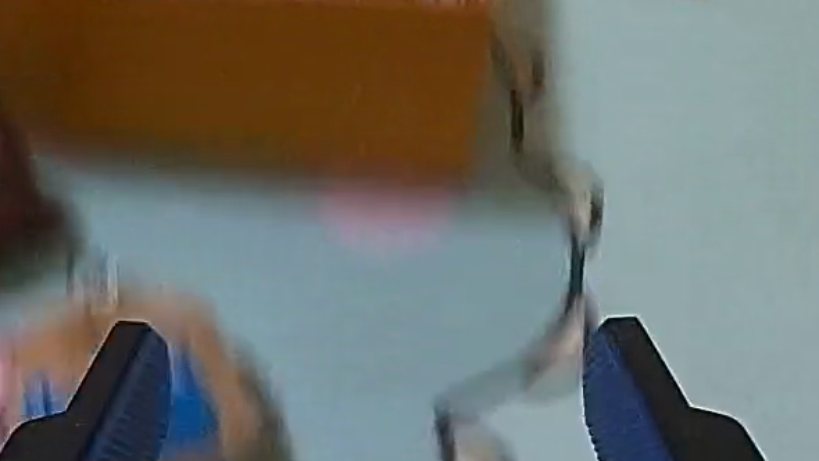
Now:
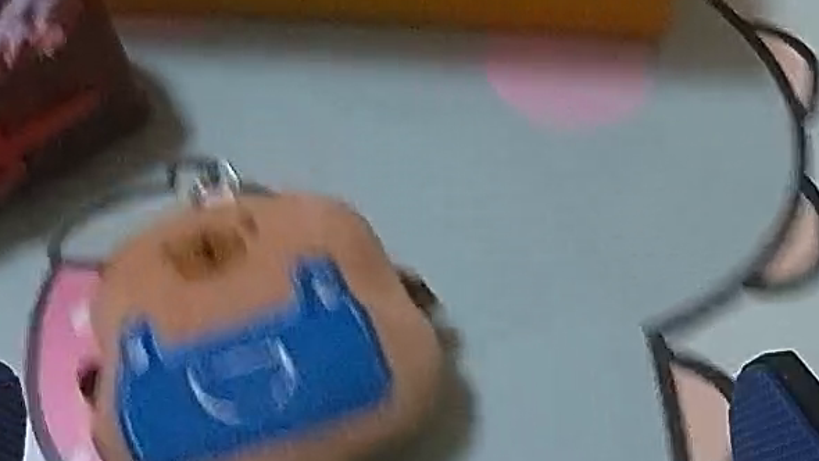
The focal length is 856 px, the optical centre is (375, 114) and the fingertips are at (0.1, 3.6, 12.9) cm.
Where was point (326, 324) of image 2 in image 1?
[179, 395]
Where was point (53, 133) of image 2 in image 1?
out of view
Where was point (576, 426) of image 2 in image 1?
out of view
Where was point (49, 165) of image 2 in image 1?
out of view
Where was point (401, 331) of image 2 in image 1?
[235, 404]
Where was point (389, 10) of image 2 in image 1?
[245, 146]
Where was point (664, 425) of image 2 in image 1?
out of view
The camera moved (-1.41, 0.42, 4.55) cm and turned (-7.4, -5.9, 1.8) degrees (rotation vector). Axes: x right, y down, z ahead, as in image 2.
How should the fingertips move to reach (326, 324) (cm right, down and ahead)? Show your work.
Match in image 1: (179, 395)
Lens distortion: too large to triangulate
Depth ≈ 11.9 cm
Right of the camera = (x - centre x) · depth / focal length = (326 - 375) · 11.9 / 856 = -0.7 cm
Down from the camera = (y - centre y) · depth / focal length = (324 - 114) · 11.9 / 856 = 2.9 cm
Offset = (right, down, depth) - fingertips = (-0.7, 2.9, 11.9) - (0.1, 3.6, 12.9) = (-0.8, -0.7, -1.0) cm
Between the fingers? yes
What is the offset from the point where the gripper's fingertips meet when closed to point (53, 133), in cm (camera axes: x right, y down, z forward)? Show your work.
Match in image 1: out of view, so can't triangulate
Depth ≈ 15.9 cm
Right of the camera ≈ -6.3 cm
Down from the camera ≈ 0.4 cm
Offset = (right, down, depth) - fingertips = (-6.3, 0.4, 15.9) - (0.1, 3.6, 12.9) = (-6.4, -3.2, 3.0) cm
Between the fingers? no
